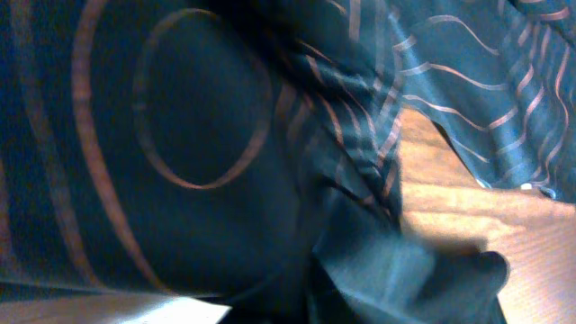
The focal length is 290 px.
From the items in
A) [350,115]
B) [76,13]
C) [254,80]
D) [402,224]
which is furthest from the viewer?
[402,224]

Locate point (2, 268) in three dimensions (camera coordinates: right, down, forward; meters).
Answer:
(-0.071, 0.026, 0.071)

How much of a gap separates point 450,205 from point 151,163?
0.15 meters

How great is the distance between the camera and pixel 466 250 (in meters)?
0.17

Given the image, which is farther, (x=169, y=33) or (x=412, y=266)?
(x=412, y=266)

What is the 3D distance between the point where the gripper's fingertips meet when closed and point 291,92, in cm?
5.9

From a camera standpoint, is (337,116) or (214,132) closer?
(214,132)

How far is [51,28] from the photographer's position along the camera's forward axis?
6.8 cm

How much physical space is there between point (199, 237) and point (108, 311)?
1.42 inches

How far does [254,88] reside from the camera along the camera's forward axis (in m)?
0.09

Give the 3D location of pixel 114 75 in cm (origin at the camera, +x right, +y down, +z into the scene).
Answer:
(-4.5, -2.3, 7.5)

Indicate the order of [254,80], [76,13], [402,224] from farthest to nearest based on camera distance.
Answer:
[402,224] → [254,80] → [76,13]

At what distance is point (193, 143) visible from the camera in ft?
0.28

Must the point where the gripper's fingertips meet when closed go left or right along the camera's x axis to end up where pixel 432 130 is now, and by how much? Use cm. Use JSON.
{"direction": "right", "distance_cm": 7.1}

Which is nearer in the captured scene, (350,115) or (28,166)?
(28,166)

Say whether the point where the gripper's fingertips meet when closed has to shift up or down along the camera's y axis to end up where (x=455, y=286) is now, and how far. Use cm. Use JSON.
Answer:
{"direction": "down", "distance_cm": 3.6}

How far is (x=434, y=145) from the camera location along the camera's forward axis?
0.14m

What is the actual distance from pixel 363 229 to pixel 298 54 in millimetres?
73

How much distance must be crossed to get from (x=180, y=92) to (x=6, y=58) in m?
0.04

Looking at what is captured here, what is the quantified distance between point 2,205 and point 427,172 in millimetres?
155

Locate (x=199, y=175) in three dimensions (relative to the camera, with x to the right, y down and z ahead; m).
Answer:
(-0.028, 0.004, 0.089)

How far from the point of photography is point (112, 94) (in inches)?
2.94

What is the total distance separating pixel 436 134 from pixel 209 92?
4.45 inches

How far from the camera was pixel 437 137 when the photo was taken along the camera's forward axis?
146 millimetres

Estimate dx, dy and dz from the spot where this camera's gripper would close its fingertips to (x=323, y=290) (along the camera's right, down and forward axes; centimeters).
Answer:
(0.9, -0.5, -2.9)

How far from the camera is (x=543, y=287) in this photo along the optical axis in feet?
0.74

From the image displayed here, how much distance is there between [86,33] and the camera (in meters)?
0.07
